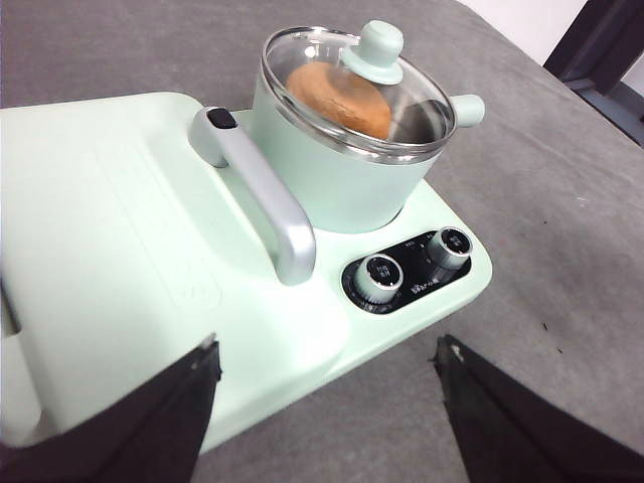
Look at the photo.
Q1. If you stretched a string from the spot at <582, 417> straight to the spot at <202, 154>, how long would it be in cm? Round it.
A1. About 39 centimetres

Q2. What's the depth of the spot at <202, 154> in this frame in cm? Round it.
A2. About 33 centimetres

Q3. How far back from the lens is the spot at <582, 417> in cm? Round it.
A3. About 40 centimetres

